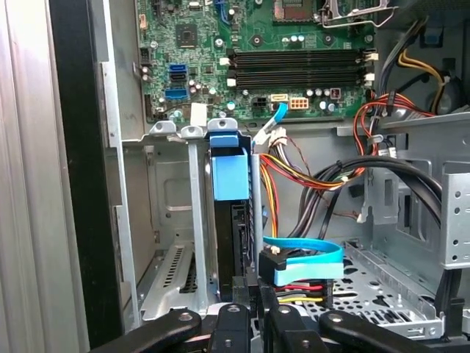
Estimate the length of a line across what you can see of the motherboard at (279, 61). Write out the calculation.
True size ≈ 24.3 cm
Edge pixels: (140, 61), (371, 61)
Apparent size = 371 - 140 = 231 px
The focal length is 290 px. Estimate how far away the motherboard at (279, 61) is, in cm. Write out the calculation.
Depth = focal length * true size / apparent size = 290 * 24.3 / 231 = 30.5 cm
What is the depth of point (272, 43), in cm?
31.0
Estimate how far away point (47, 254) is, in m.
0.341
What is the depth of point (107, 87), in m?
0.157
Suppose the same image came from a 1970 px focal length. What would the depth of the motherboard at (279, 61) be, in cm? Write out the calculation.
Depth = focal length * true size / apparent size = 1970 * 24.3 / 231 = 207.2 cm
